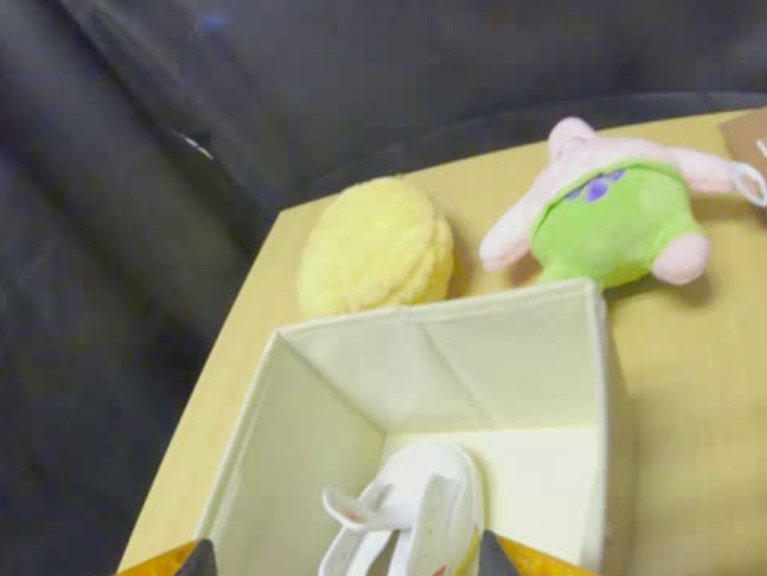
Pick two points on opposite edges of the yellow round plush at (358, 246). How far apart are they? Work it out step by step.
Physical size ≈ 15.5 cm
Edges: (298, 255), (455, 233)
Size in the image = √((455 - 298)² + (255 - 233)²) = 159 px
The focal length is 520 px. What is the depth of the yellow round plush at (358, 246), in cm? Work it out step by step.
Depth = focal length × physical size / size in the image = 520 × 15.5 / 159 = 50.7 cm
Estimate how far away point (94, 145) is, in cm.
68.4
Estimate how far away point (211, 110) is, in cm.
76.7
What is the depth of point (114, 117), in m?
0.694
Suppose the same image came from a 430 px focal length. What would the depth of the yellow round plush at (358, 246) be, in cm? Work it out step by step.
Depth = focal length × physical size / size in the image = 430 × 15.5 / 159 = 41.9 cm
